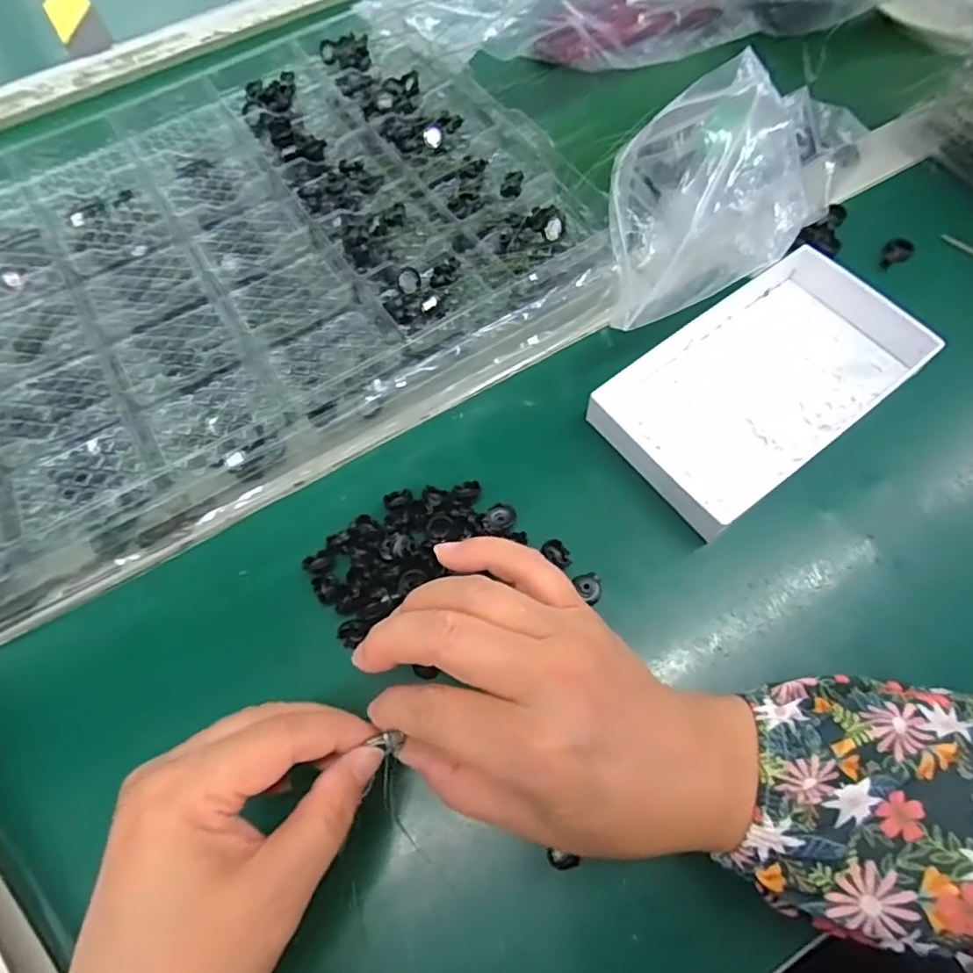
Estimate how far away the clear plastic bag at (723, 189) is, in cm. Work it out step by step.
Endpoints: (835, 105), (613, 328)
Real size ≈ 17.0 cm
Apparent size = √((835 - 613)² + (328 - 105)²) = 315 px
Focal length ≈ 600 px
Depth = focal length · real size / apparent size = 600 · 17.0 / 315 = 32.4 cm
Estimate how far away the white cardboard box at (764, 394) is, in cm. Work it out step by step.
Endpoints: (642, 476), (874, 288)
Real size ≈ 17.0 cm
Apparent size = √((874 - 642)² + (476 - 288)²) = 299 px
Depth = focal length · real size / apparent size = 600 · 17.0 / 299 = 34.1 cm
